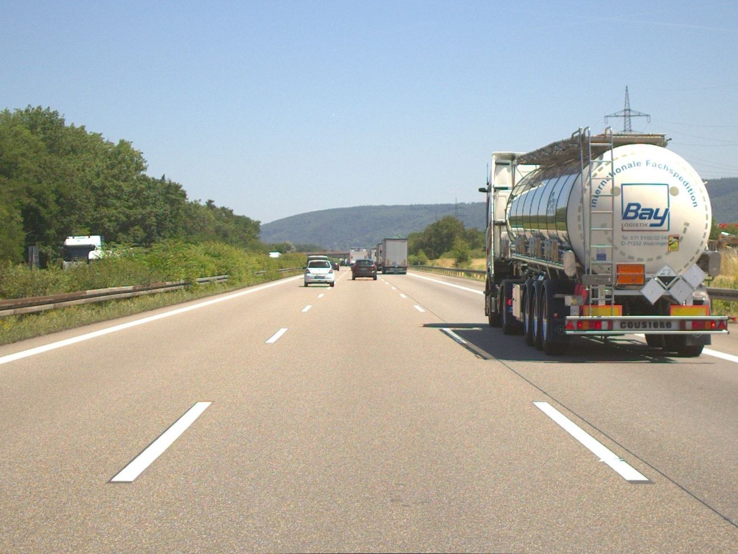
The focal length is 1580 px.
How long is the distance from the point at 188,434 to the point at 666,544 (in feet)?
20.1

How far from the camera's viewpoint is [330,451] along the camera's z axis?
41.3ft

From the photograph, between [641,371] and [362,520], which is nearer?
[362,520]

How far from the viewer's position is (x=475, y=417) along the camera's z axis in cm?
1522

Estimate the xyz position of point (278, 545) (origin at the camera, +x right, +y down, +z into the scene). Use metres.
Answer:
(-0.48, 1.43, 8.47)

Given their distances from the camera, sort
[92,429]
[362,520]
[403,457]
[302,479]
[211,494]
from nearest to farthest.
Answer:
[362,520] → [211,494] → [302,479] → [403,457] → [92,429]

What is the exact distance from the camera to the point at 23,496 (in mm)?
10241

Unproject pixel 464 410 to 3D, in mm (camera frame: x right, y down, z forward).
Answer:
(968, 1342, 15998)

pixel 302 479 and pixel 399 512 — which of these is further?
pixel 302 479

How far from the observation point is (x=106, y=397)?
1733 centimetres

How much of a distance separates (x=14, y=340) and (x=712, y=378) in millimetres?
12778

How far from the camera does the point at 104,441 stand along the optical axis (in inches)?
523

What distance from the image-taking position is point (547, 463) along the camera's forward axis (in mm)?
11836

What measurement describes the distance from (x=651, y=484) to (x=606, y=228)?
11.7m

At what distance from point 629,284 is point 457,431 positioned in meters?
8.55

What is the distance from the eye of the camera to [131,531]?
886 centimetres

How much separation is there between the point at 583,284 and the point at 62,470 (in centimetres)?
1351

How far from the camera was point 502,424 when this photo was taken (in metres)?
14.5

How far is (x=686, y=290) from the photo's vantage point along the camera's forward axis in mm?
22071

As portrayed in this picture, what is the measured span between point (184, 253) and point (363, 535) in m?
50.0

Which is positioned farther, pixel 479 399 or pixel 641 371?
pixel 641 371

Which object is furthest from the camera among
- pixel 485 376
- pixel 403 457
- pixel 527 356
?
pixel 527 356

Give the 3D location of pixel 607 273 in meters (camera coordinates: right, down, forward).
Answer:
(3.56, -0.06, 23.60)
